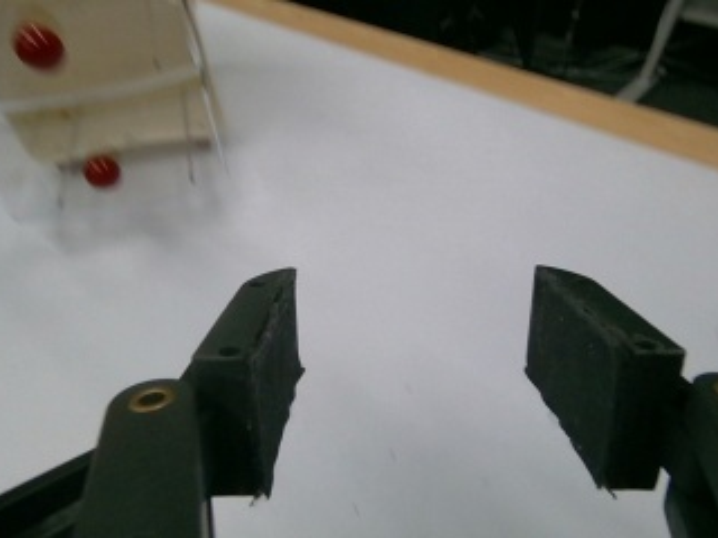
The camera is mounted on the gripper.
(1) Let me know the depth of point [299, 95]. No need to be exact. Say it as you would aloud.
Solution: Four hundred fifteen millimetres
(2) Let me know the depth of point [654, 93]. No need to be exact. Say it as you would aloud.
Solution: One thousand six hundred three millimetres
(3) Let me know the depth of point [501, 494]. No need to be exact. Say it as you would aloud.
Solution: One hundred eighty-nine millimetres
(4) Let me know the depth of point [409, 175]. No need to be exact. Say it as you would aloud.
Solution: Three hundred thirty-three millimetres
